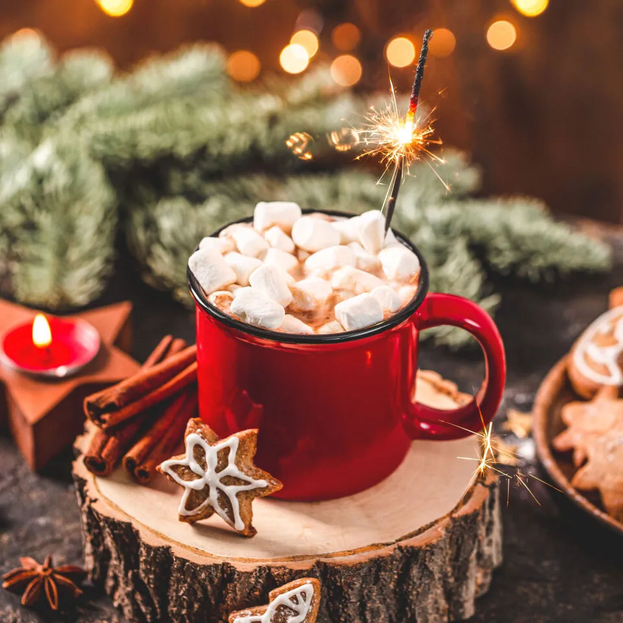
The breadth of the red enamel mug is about 10 centimetres.
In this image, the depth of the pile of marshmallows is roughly 40 centimetres.
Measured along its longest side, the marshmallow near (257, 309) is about 2 centimetres.
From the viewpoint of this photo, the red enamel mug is 38 centimetres away.
